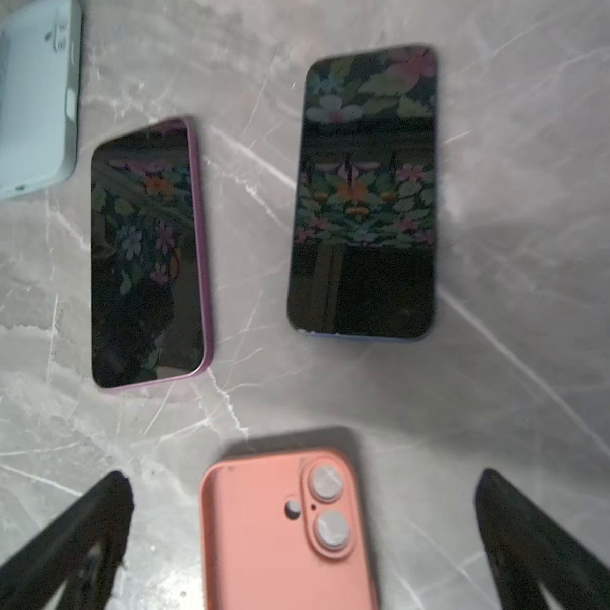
<question>What's your best estimate of how long the purple-rimmed phone at pixel <149, 254> is?</question>
<answer>about 14.7 cm</answer>
<question>I'm curious how wide the blue-rimmed phone at pixel <365, 189> is.</question>
<answer>about 6.9 cm</answer>
<question>Along its longest axis, how long is the blue-rimmed phone at pixel <365, 189>?</question>
<answer>about 14.5 cm</answer>
<question>Which has the lower depth value, the purple-rimmed phone at pixel <149, 254> or the blue-rimmed phone at pixel <365, 189>?</question>
<answer>the blue-rimmed phone</answer>
<question>So how far is the purple-rimmed phone at pixel <149, 254> from the blue-rimmed phone at pixel <365, 189>?</question>
<answer>about 12.6 cm</answer>
<question>distance from camera to the salmon case?</question>
<answer>about 15.4 cm</answer>
